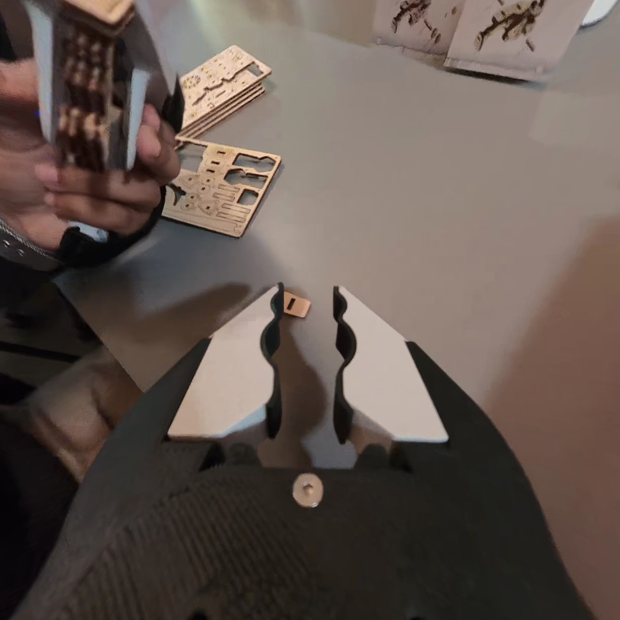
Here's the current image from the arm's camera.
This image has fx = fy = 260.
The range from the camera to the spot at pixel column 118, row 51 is 112 mm.
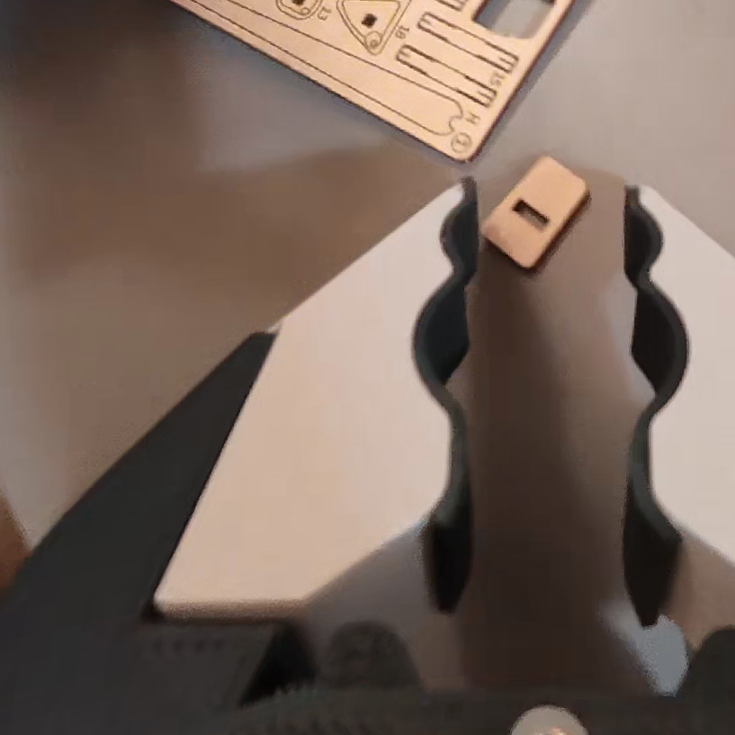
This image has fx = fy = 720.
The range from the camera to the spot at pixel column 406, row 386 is 88 mm.
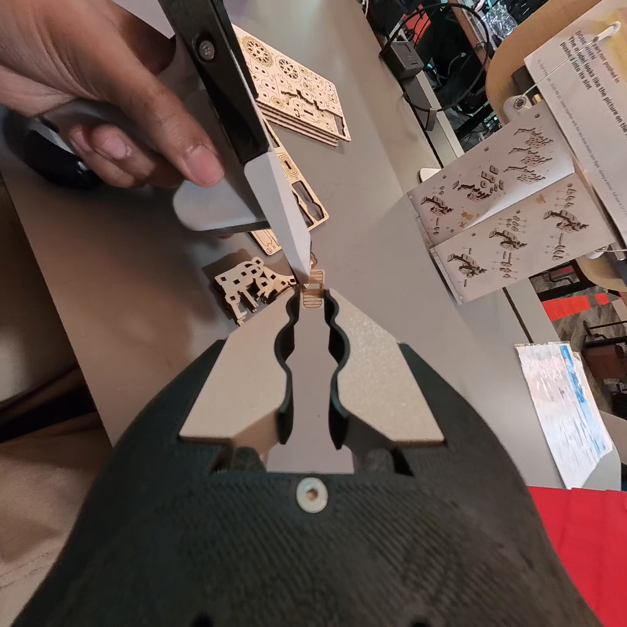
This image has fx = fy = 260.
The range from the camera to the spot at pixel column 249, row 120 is 106 mm.
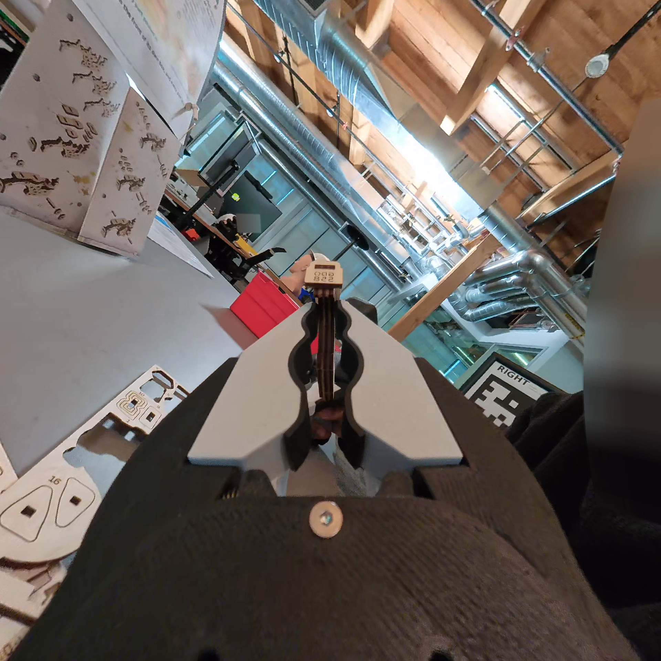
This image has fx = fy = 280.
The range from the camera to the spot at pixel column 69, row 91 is 225 mm.
